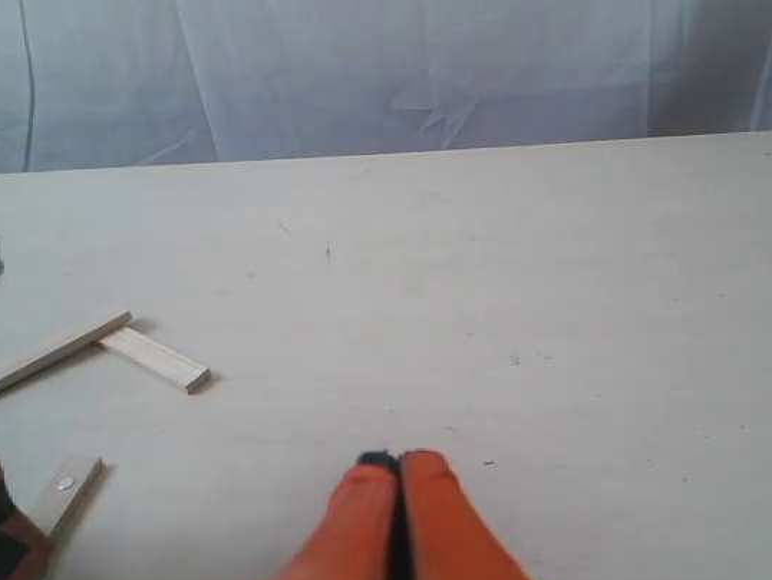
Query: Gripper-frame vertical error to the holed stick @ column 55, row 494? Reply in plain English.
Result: Shift 133 mm down.
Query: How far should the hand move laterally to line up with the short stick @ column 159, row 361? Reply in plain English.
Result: Estimate: 141 mm left.
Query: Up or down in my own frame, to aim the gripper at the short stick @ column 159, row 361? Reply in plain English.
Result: It's down.
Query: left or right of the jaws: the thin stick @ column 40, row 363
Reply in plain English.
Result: I'm going with left.
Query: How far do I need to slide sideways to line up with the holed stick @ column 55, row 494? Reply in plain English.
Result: It comes to 169 mm left.
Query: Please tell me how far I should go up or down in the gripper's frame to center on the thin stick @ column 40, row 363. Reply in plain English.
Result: Shift 105 mm down.
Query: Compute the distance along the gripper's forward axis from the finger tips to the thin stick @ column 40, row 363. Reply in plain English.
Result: 293 mm or so.
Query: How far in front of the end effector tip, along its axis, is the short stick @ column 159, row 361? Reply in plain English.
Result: I'd say 287 mm.
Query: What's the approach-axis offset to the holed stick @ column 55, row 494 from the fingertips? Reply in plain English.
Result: Looks like 200 mm.
